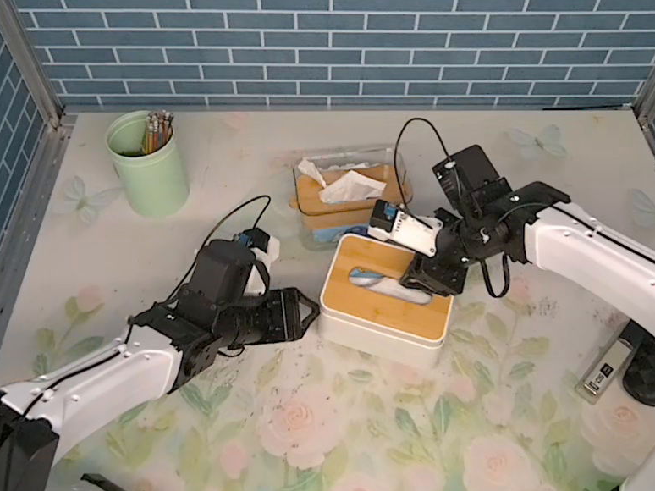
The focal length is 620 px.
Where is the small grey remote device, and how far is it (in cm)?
(597, 381), 86.0 cm
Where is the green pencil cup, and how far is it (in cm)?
(155, 182), 98.3 cm
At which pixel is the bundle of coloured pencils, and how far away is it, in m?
(158, 126), 0.960 m
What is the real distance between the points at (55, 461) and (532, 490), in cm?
61.5
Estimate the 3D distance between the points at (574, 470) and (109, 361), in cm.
62.8
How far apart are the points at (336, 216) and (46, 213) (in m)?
0.510
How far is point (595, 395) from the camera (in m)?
0.864
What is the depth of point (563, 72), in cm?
121.5
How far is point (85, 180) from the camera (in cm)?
112.3
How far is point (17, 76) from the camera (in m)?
1.159
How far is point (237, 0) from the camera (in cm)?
107.5
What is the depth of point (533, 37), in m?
1.142
